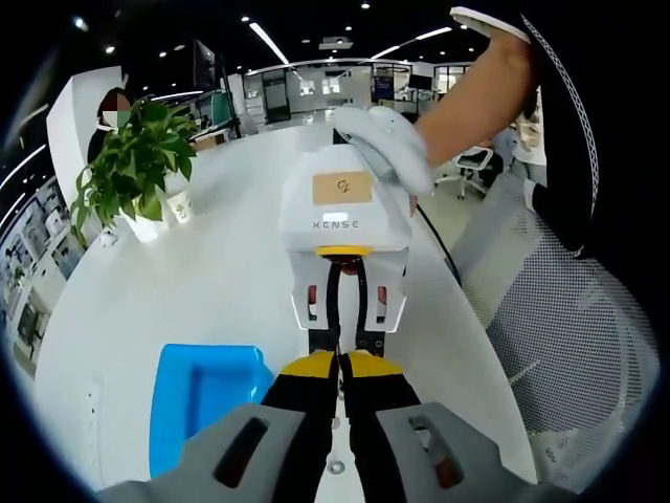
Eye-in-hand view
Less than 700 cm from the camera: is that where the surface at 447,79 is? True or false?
true
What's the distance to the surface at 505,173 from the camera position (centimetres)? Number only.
21.7
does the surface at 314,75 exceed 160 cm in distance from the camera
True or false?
true
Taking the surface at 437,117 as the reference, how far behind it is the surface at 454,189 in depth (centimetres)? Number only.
188.8
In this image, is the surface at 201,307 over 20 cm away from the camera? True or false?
true
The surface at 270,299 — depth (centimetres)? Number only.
28.0
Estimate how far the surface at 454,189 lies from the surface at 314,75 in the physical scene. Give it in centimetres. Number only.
440.0
